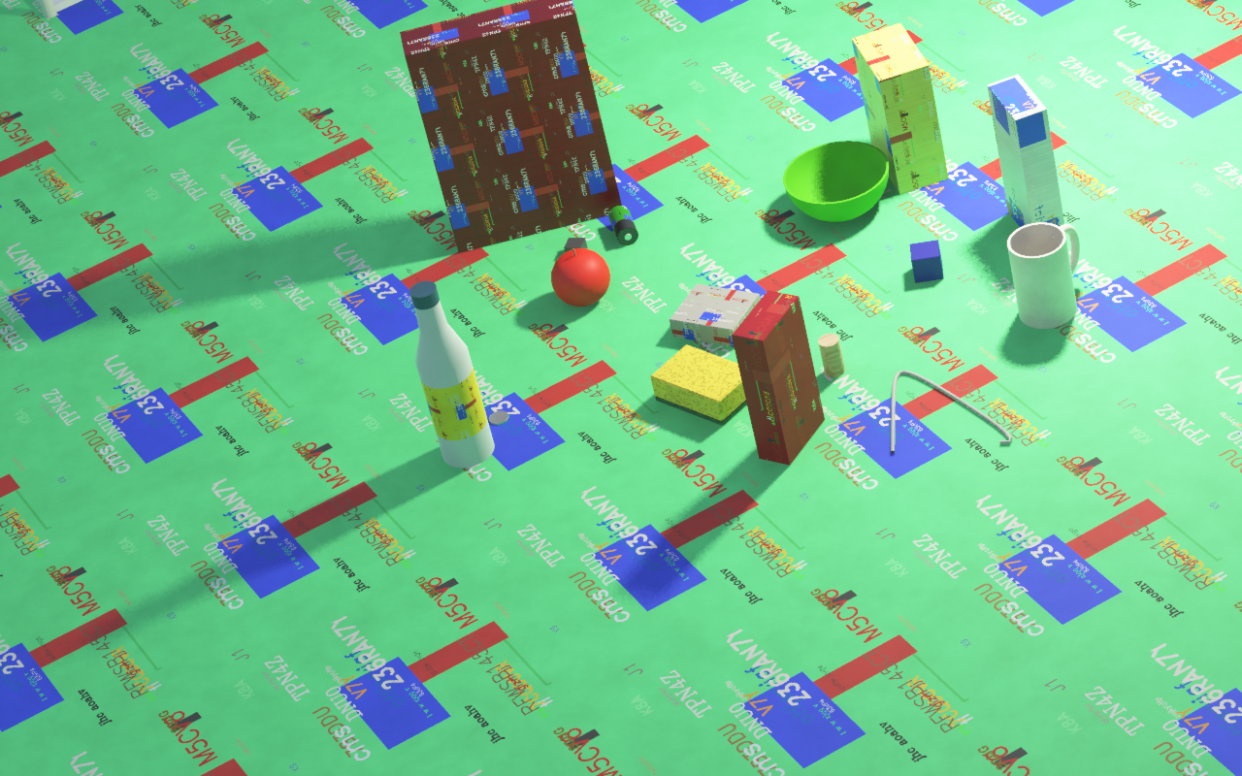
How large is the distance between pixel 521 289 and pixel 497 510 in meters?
0.41

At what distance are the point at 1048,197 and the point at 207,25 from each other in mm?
1343

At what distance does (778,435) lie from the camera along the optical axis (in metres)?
4.25

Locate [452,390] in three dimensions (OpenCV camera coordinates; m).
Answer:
(-0.187, 0.003, 4.317)

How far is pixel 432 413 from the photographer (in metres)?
4.35

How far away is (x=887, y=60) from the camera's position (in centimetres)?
456.4

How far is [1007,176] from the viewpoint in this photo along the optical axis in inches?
177.46

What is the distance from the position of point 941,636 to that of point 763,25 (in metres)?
1.23

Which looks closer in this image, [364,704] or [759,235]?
[364,704]

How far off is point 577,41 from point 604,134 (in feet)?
0.44

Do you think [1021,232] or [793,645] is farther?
[1021,232]

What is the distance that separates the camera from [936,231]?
456.2cm

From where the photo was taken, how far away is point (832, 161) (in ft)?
15.30

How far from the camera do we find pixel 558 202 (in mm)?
4696

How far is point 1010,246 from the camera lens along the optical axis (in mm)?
4350

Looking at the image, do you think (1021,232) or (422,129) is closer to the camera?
(1021,232)

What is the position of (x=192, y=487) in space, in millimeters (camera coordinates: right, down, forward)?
(-490, 114, 4454)
